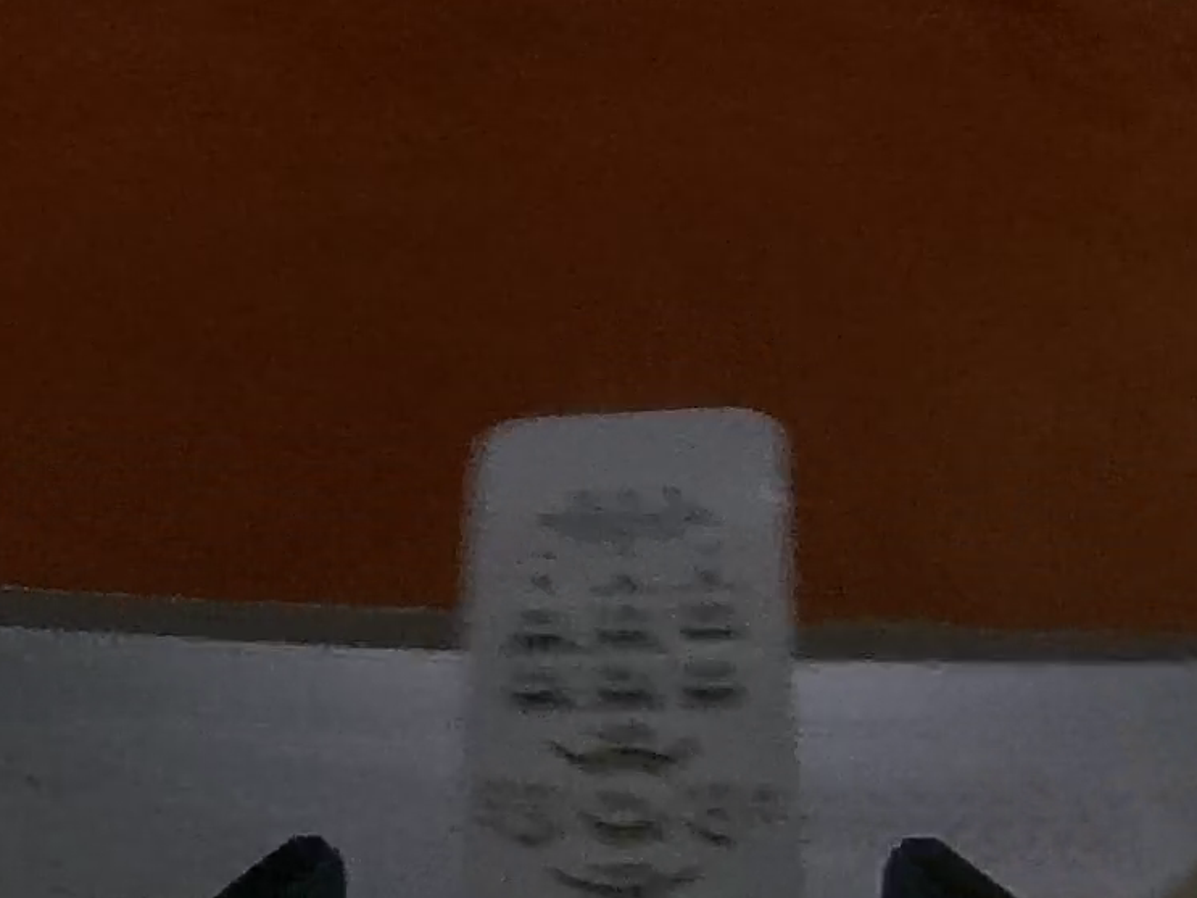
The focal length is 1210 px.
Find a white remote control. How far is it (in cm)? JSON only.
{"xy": [630, 615], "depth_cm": 16.5}
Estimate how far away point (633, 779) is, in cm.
15.9
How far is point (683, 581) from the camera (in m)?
0.165
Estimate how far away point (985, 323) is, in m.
0.242
